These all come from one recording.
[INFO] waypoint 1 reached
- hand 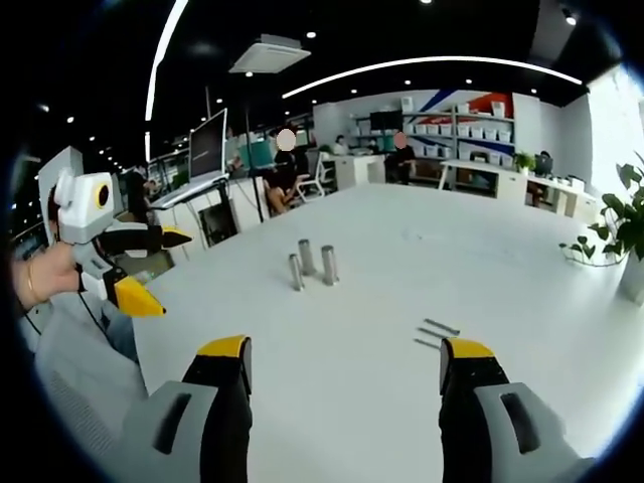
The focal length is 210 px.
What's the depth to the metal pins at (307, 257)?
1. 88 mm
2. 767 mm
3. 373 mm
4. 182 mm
3
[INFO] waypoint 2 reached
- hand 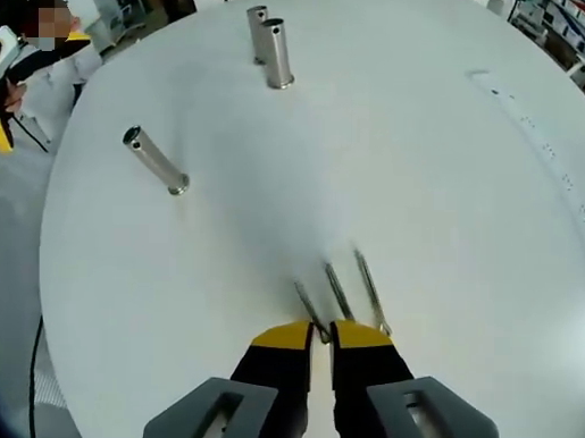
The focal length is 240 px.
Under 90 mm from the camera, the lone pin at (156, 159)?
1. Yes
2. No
2
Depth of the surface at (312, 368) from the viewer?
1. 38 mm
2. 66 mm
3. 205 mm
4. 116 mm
4
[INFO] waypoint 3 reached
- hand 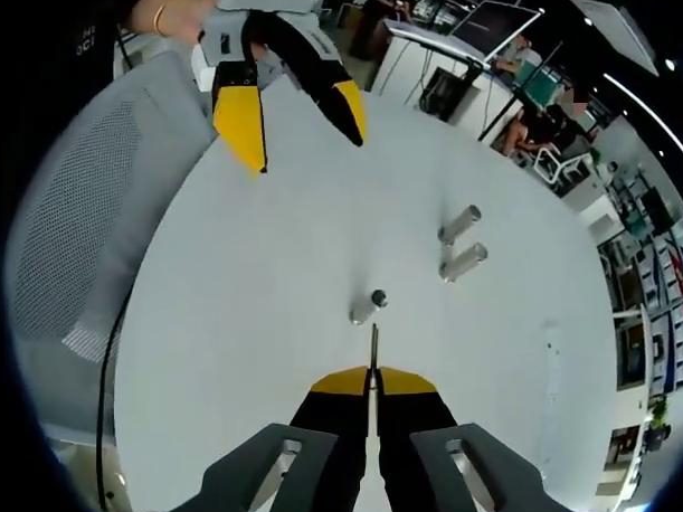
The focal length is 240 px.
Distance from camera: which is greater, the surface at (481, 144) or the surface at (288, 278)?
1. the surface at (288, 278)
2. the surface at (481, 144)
2
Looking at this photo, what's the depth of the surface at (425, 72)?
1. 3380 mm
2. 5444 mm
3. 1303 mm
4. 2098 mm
3
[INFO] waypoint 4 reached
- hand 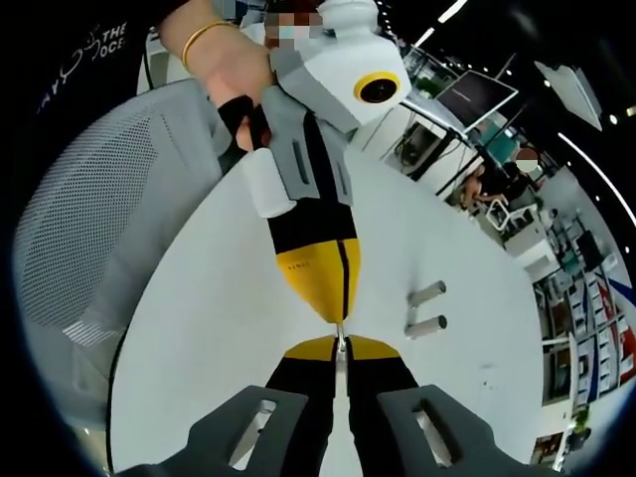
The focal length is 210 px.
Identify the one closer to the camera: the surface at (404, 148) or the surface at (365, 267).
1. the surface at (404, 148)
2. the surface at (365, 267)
2
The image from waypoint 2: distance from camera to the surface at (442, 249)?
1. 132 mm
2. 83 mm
1
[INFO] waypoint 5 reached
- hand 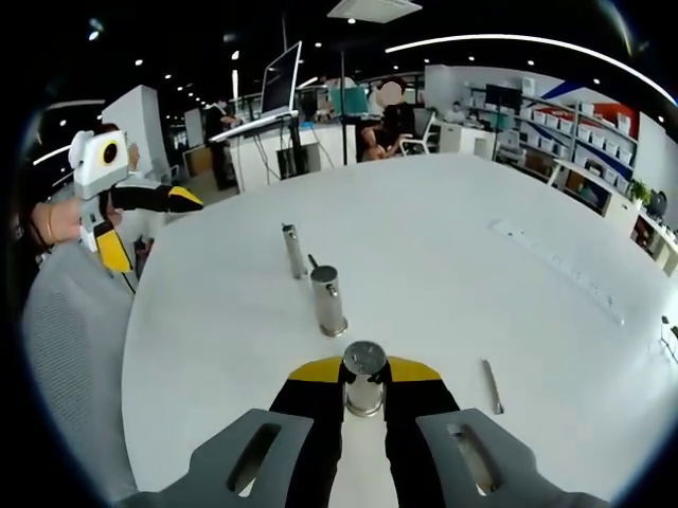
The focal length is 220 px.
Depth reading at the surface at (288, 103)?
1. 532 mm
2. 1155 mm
1
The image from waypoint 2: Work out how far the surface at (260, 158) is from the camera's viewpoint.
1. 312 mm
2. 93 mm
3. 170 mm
3
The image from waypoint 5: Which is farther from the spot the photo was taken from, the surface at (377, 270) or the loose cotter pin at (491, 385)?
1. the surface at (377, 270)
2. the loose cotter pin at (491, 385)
1
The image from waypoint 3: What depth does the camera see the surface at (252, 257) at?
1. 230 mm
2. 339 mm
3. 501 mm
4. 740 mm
1
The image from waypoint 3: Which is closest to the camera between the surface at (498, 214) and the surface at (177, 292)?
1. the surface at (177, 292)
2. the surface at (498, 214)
1
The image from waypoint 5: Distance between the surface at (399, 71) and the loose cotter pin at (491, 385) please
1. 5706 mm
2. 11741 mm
1
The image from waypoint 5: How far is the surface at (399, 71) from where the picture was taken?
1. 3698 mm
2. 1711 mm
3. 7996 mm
1
